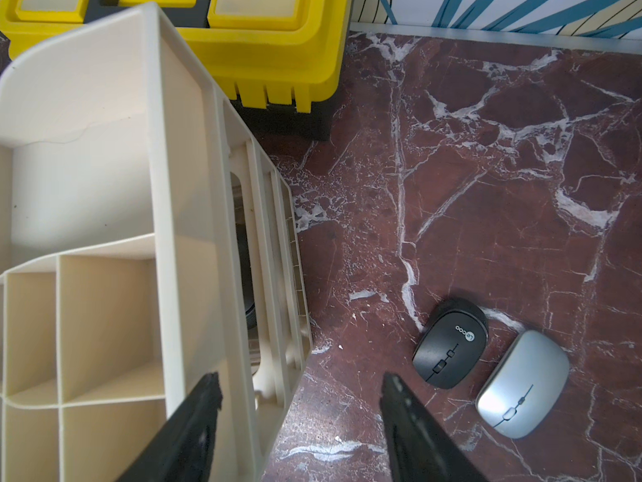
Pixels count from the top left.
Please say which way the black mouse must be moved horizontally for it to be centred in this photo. left
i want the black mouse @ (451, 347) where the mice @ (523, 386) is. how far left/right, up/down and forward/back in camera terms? right: 7.2 centimeters, down: 3.6 centimeters, back: 1.2 centimeters
